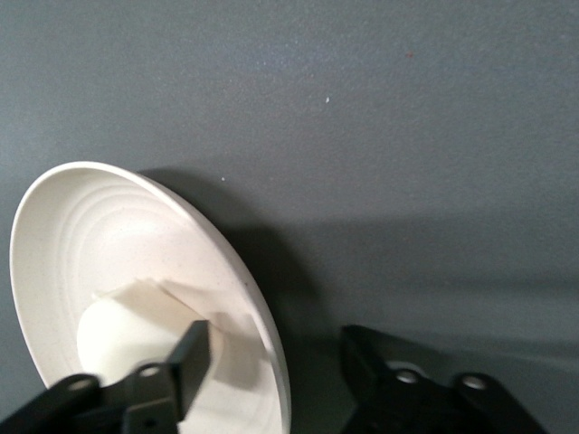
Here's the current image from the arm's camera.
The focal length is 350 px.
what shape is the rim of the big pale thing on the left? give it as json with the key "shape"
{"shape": "oval"}
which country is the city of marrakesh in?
marrakesh is in morocco.
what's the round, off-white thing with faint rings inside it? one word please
bowl
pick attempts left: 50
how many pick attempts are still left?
50 pick attempts
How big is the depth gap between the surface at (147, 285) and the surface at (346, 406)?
About 2.6 cm.
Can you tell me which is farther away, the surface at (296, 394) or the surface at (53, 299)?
The surface at (53, 299).
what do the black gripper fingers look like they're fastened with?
metal screws or bolts
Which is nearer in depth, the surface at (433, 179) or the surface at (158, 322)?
The surface at (433, 179).
